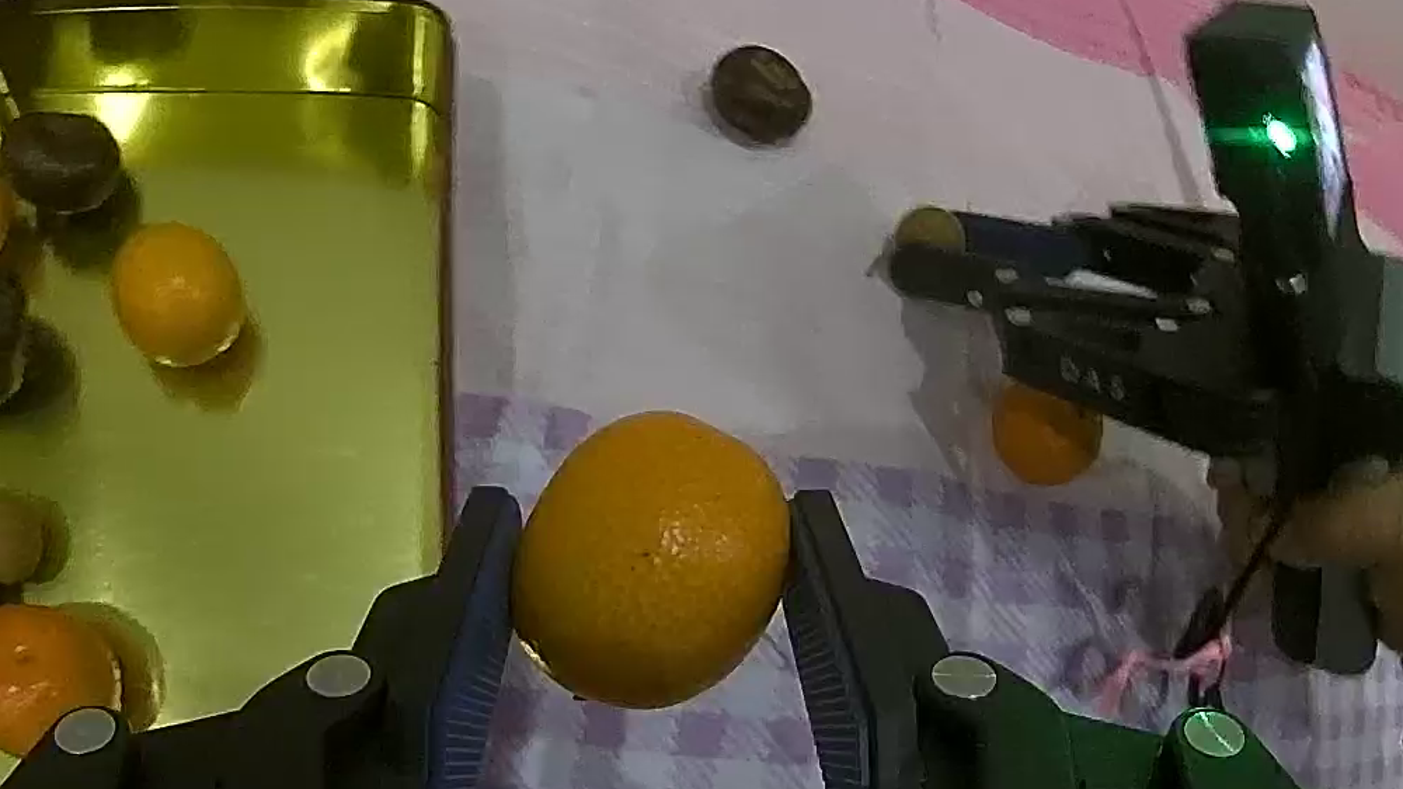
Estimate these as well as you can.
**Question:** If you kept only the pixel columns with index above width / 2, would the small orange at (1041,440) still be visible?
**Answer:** Yes.

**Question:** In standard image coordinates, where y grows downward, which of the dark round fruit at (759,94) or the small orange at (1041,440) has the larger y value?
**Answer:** The small orange.

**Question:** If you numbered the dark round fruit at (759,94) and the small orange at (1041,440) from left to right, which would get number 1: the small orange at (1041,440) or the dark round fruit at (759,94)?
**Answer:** The dark round fruit.

